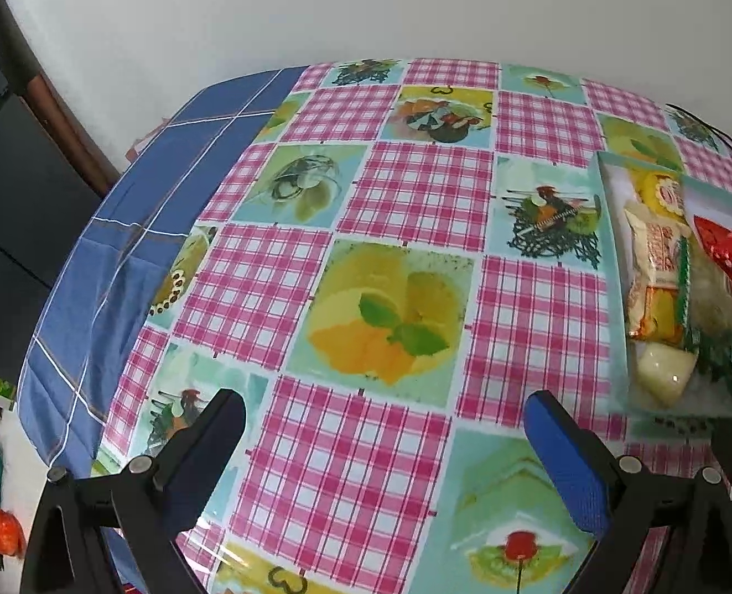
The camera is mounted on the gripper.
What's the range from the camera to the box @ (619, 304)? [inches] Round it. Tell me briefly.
In this image, the depth of the box @ (619, 304) is roughly 7 inches.
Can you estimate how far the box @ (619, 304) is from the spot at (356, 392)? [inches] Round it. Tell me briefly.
The actual distance between the spot at (356, 392) and the box @ (619, 304) is close to 7 inches.
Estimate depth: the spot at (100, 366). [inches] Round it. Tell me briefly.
The estimated depth of the spot at (100, 366) from the camera is 11 inches.
